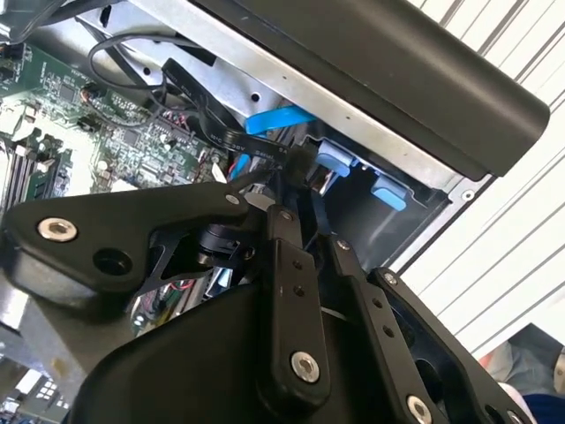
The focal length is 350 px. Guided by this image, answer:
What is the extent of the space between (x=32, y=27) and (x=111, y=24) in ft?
0.137

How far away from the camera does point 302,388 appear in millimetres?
62

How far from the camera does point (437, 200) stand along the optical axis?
157mm

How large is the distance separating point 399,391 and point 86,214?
7.5cm

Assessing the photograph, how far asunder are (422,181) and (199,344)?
114mm

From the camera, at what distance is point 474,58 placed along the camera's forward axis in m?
0.128

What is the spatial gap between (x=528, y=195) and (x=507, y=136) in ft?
0.775

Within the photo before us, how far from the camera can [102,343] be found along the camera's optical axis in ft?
0.212

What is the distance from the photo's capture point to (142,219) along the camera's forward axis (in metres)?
0.084

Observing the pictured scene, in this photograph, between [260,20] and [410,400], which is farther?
[260,20]

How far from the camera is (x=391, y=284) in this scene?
11.7cm

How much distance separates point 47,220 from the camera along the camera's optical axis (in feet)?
0.229

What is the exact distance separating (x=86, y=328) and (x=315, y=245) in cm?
8.3

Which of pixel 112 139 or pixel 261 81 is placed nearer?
pixel 261 81

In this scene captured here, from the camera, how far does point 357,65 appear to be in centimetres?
12.4

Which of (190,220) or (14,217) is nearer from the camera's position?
(14,217)

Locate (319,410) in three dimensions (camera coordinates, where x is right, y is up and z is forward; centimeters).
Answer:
(0.7, -3.8, 6.5)

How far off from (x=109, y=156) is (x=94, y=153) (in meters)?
0.014

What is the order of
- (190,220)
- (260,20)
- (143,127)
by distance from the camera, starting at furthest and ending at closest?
1. (143,127)
2. (260,20)
3. (190,220)

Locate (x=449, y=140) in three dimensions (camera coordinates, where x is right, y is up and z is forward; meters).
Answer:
(0.065, 0.027, 0.135)

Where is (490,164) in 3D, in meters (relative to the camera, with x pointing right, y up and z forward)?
(0.083, 0.018, 0.137)

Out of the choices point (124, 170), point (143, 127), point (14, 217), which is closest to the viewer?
point (14, 217)

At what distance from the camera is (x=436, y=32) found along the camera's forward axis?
0.407 ft
